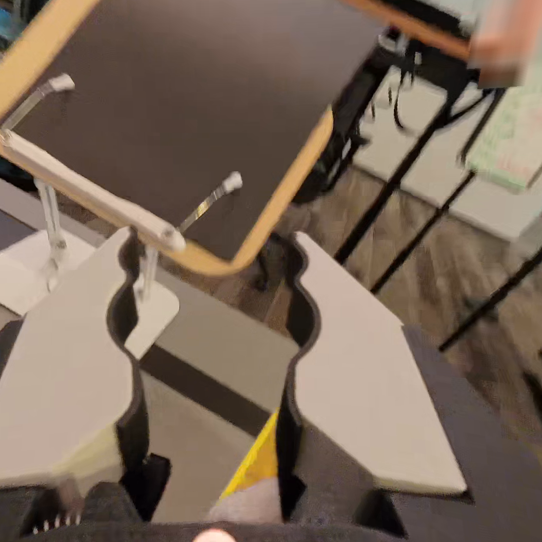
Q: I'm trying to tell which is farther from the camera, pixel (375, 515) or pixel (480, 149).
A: Pixel (480, 149) is the more distant one.
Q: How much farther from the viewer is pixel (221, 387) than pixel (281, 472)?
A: Pixel (221, 387) is farther by 14.9 cm.
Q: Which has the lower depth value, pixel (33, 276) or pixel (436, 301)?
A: The closer one is pixel (33, 276).
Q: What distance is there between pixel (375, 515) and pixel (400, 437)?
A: Roughly 1.3 cm in a straight line.
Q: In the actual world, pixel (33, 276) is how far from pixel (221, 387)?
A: They're about 27.0 cm apart.
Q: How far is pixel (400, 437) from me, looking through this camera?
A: Around 7.2 cm.
